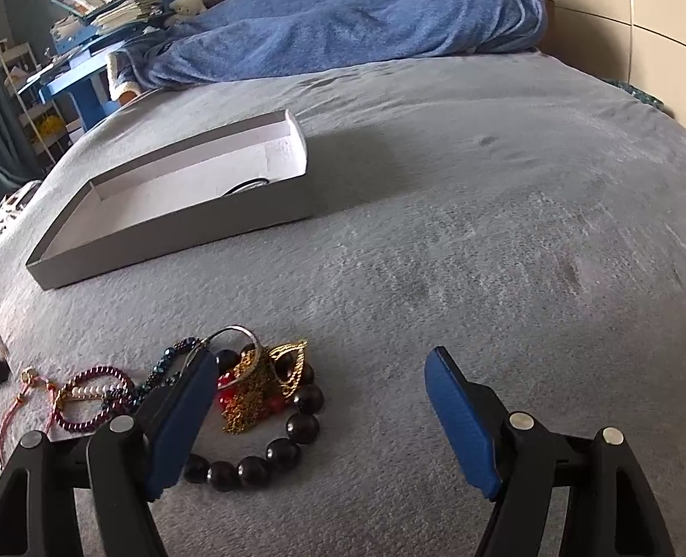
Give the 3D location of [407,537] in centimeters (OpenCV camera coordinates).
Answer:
(2.6, 9.8, 10.2)

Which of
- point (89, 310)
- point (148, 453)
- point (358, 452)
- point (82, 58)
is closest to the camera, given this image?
point (148, 453)

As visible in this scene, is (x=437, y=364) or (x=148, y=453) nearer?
(x=148, y=453)

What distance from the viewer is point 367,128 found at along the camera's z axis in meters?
0.393

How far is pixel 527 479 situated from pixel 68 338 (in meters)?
0.295

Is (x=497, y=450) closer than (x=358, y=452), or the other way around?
(x=497, y=450)

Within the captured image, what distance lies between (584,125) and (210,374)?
502mm

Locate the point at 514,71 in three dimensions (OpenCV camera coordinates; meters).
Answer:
(0.382, -0.440, 0.575)

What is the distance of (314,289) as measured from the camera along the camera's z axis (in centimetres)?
21.0

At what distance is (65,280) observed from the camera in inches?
9.81

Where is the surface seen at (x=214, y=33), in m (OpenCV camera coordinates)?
(-0.399, -0.788, 0.835)

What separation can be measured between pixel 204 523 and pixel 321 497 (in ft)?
0.176

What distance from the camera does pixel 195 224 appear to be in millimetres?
244

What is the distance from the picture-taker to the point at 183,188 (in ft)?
1.125

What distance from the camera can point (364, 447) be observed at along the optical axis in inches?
5.31

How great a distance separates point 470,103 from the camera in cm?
43.0

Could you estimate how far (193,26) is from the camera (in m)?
0.967

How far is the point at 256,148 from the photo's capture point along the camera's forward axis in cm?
38.1

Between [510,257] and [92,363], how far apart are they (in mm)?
289

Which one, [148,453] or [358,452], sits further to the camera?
[358,452]

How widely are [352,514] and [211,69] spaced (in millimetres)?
1111

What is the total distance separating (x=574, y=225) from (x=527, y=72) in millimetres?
581

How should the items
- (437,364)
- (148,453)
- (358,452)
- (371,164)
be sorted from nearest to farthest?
1. (148,453)
2. (437,364)
3. (358,452)
4. (371,164)
